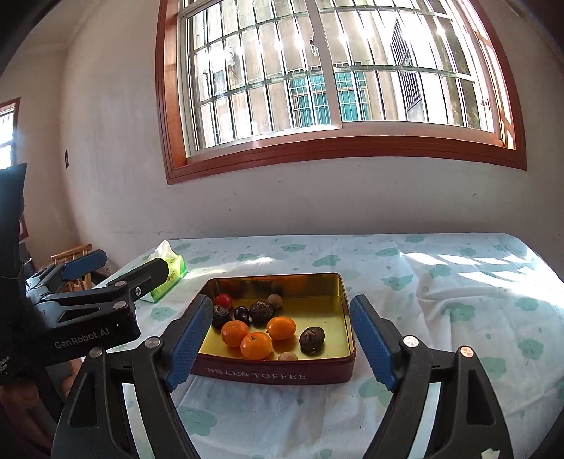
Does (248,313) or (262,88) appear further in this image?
(262,88)

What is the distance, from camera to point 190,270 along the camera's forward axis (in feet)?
1.746

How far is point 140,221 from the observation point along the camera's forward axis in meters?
1.100

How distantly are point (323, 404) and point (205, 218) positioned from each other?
2.835 ft

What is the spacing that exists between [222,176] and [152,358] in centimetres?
82.2

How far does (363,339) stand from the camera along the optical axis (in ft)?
0.305

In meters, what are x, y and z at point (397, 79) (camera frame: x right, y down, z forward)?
(0.487, -0.667, 0.618)

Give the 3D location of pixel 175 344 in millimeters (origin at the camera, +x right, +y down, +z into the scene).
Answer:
(-41, 41, 71)

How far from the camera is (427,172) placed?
55.0cm

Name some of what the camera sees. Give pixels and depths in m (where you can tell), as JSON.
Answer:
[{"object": "cherry tomato", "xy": [222, 300], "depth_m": 0.359}, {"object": "cloud-print tablecloth", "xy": [441, 292], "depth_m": 0.299}, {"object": "gold tin", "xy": [347, 320]}]

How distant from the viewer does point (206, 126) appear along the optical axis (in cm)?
96.3

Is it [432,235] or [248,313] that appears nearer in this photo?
[248,313]

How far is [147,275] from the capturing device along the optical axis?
0.123m

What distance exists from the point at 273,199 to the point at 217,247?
0.867 feet

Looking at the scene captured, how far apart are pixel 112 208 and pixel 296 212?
132.3 cm

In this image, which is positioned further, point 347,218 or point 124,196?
point 124,196

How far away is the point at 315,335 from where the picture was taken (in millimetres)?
264

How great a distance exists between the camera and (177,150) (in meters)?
0.878
